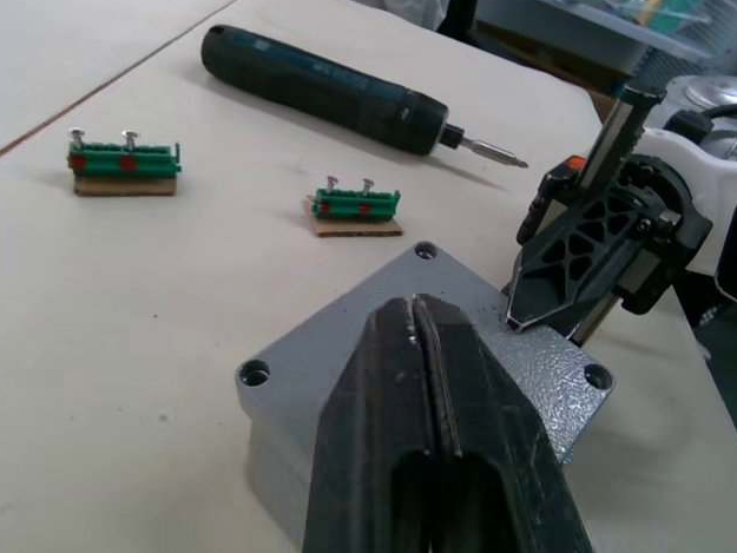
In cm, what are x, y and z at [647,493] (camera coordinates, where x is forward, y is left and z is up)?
(18.6, -11.2, -8.7)

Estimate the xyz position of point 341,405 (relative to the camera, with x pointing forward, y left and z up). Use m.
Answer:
(0.067, 0.004, -0.018)

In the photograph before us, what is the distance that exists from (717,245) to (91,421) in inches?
9.30

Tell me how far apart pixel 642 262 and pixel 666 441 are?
0.094 meters

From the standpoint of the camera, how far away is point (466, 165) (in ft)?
1.096

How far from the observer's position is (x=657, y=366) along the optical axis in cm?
24.4

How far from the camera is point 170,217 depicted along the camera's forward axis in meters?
0.214

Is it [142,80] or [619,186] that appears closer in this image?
[619,186]

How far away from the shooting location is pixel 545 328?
0.130m

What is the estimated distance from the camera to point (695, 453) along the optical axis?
0.685 feet

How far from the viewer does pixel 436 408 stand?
6.4cm

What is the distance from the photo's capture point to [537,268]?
5.54 inches

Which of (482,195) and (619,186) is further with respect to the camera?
(482,195)

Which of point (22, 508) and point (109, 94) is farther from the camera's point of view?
point (109, 94)

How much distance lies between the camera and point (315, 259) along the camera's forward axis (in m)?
0.222

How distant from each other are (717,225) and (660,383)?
9.1 cm

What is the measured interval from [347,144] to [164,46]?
156 millimetres

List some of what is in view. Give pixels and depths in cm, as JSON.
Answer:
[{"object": "lid", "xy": [330, 344], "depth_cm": 12.2}]
